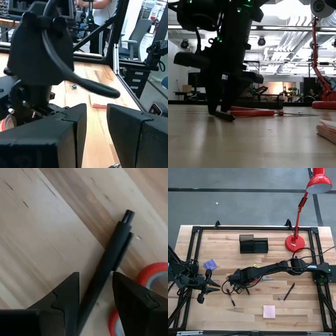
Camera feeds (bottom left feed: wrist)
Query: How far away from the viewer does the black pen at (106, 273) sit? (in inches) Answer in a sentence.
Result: The range from the camera to the black pen at (106, 273) is 4.2 in.
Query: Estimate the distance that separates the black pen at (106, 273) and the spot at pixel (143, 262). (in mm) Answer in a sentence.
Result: The actual distance between the black pen at (106, 273) and the spot at pixel (143, 262) is close to 29 mm.
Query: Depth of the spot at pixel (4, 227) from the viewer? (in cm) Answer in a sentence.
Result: The spot at pixel (4, 227) has a depth from the camera of 11.1 cm.
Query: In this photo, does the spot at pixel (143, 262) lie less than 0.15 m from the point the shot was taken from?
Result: Yes
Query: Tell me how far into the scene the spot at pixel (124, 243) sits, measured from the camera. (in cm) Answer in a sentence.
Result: In camera coordinates, the spot at pixel (124, 243) has a depth of 10.4 cm.
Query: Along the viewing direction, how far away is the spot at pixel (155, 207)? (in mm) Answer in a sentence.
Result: The spot at pixel (155, 207) lies at roughly 103 mm from the camera.
